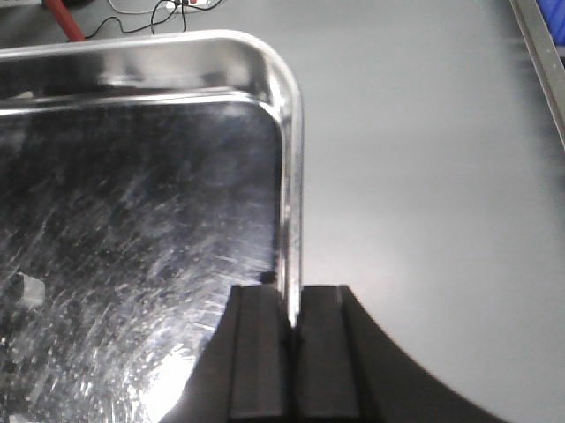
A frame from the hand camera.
Is the gap between the camera and the point at 310,282 smaller than 300 cm? (yes/no) Yes
The point at 259,252 to the point at 97,143, how far (cm)? No need to be exact. Tell me briefly. Best guess: 7 cm.
The point at 310,282 is how far from the point at 147,171 (cm)? No need to be exact. Tell me briefly. Estimated: 158 cm.
